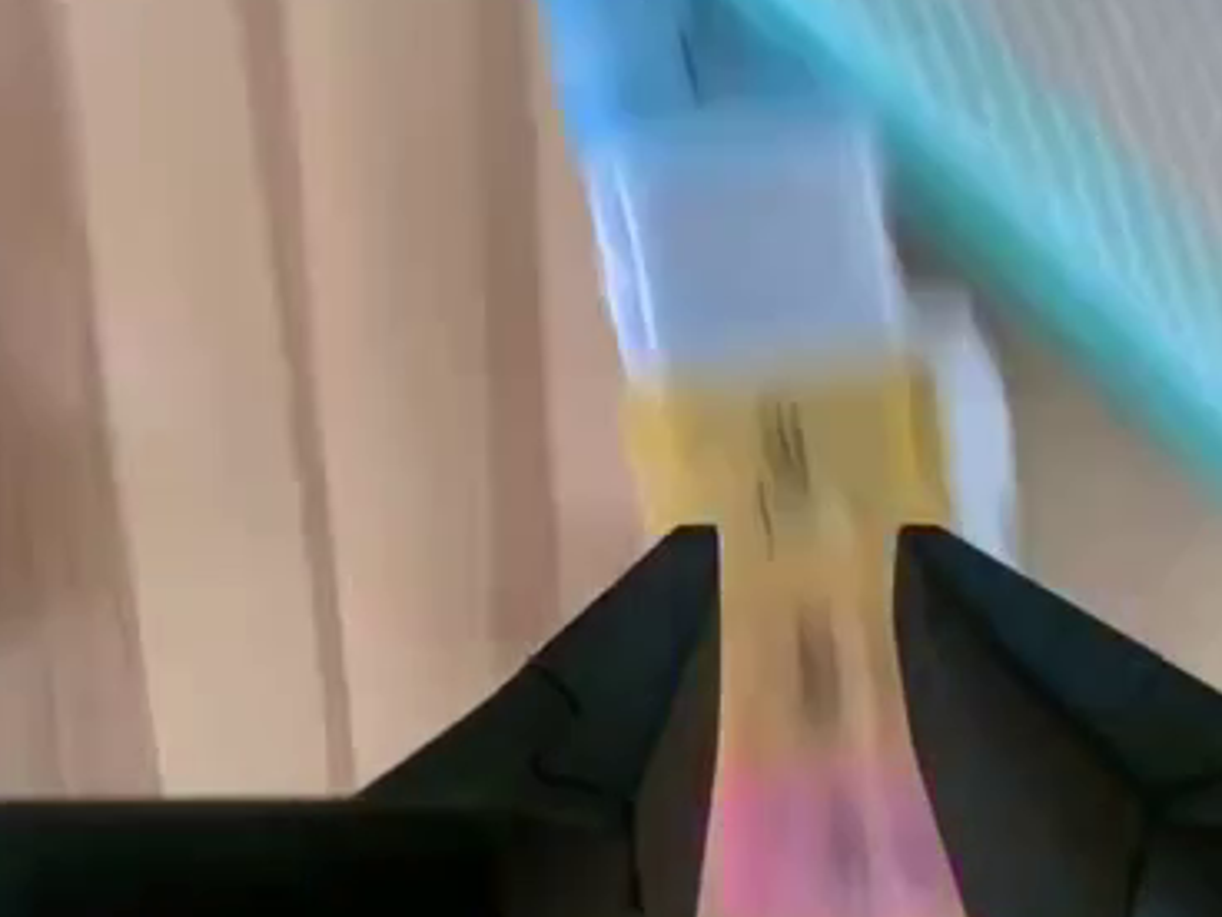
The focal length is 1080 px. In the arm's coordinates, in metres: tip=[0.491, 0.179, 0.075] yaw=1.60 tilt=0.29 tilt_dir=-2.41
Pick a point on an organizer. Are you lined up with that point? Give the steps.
Organizer: pixel (775, 460)
Where the gripper would land: (859, 480)
Offset right in the image ≈ -0.012 m
Offset up in the image ≈ 0.002 m
Image right, in the arm's axes = (cos(yaw), sin(yaw)) = (cos(1.60), sin(1.60)) = (-0.029, 1.000)
Image up, in the arm's axes = (-sin(yaw), cos(yaw)) = (-1.000, -0.029)
Move = offset right · image right + offset up · image up = -0.012 · (-0.029, 1.000) + 0.002 · (-1.000, -0.029) = (-0.002, -0.012) m
Goal = tip + move = (0.491, 0.179) + (-0.002, -0.012) = (0.489, 0.167) m
Length of the move = √((-0.002)² + (-0.012)²) = 0.012 m
Lined up (within 0.02 m)? 0.012 < 0.02, so yes
